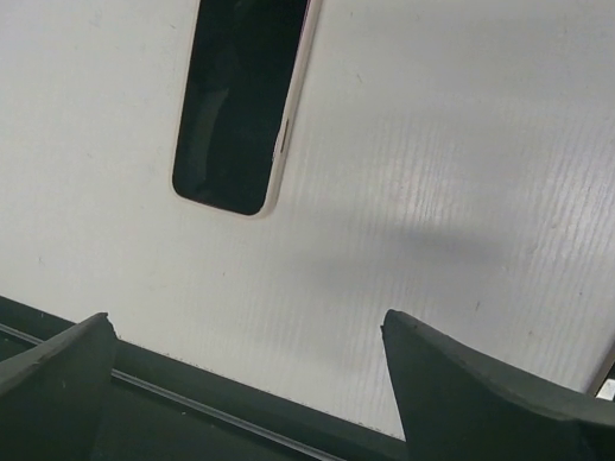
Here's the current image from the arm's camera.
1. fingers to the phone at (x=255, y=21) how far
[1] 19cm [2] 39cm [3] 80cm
1
